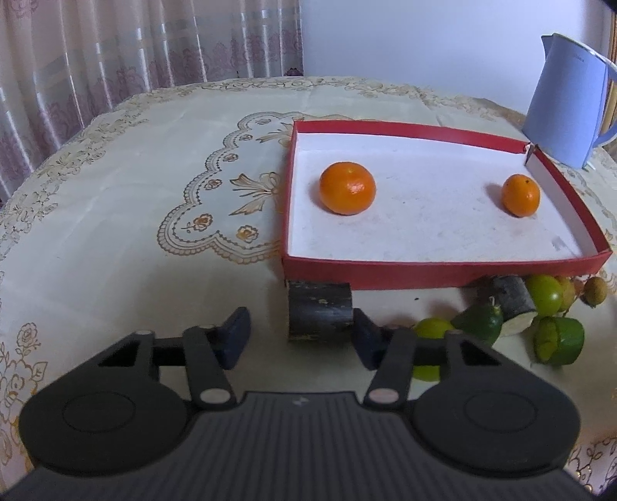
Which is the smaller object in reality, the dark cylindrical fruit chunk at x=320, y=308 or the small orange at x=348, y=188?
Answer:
The dark cylindrical fruit chunk
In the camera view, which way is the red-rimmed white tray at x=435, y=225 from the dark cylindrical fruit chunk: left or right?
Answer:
Right
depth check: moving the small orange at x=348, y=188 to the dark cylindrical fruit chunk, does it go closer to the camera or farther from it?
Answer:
Closer
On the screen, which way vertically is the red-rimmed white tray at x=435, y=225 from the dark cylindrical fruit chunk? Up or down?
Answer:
Up
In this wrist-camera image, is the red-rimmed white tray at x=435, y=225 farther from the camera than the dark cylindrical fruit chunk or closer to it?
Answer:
Farther
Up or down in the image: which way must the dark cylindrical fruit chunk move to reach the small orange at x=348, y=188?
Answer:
Up
